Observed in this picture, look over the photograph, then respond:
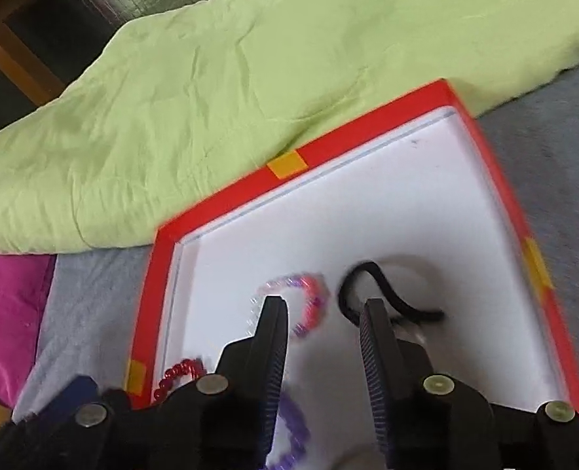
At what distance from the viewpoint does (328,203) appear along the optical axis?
0.270 m

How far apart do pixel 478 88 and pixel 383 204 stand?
10.0 centimetres

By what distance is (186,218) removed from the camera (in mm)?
335

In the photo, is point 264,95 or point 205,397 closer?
point 205,397

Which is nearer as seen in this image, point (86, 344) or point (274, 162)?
point (274, 162)

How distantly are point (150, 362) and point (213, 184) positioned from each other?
149mm

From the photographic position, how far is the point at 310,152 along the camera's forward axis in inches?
10.93

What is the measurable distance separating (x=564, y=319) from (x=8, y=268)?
23.56 inches

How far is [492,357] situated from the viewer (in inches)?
6.30

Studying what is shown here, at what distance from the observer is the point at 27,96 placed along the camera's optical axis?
739 mm

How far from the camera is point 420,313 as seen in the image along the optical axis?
0.188m

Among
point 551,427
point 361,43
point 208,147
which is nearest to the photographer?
point 551,427

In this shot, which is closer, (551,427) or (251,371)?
(551,427)

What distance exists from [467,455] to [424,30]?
267 millimetres

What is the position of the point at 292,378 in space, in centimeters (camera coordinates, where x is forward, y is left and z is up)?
(21.7, -0.1, -8.1)

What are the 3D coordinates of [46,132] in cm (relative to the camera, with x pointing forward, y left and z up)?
(42.7, 30.7, 12.1)

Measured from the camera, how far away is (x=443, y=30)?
23.3cm

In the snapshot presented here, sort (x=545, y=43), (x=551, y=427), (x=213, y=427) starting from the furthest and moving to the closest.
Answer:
(x=545, y=43)
(x=213, y=427)
(x=551, y=427)

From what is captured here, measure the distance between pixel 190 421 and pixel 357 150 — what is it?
231 mm

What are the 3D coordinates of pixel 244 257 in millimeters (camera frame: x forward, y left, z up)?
(295, 33, -17)

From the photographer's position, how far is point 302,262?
258 mm

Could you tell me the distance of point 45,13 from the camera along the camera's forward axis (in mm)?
719

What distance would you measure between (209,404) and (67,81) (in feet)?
3.079
